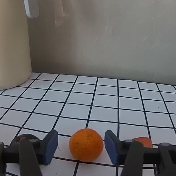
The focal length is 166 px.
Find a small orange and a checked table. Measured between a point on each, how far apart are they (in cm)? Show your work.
Small orange: pixel (85, 144), depth ≈ 17.6 cm
Checked table: pixel (152, 104), depth ≈ 29.8 cm
Gap across the image ≈ 13.6 cm
Depth gap = 29.8 - 17.6 = 12.2 cm
Distance = sqrt(gap across the image^2 + depth gap^2) = sqrt(13.6^2 + 12.2^2) = 18.3 cm
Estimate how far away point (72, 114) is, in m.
0.271
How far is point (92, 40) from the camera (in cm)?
38.4
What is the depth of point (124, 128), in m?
0.242
